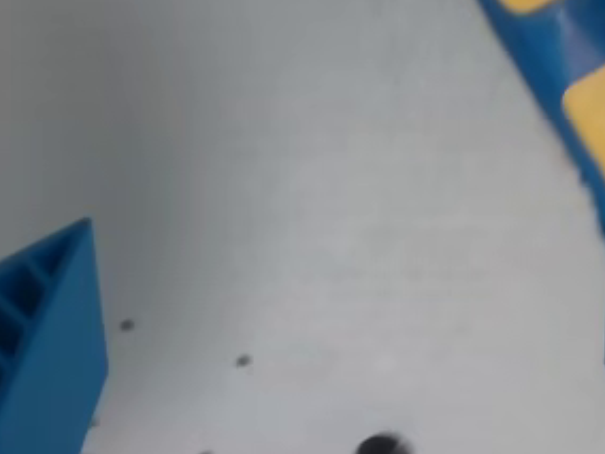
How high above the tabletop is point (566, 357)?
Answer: Approximately 0.0 inches.
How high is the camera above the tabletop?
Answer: Approximately 13.1 inches.
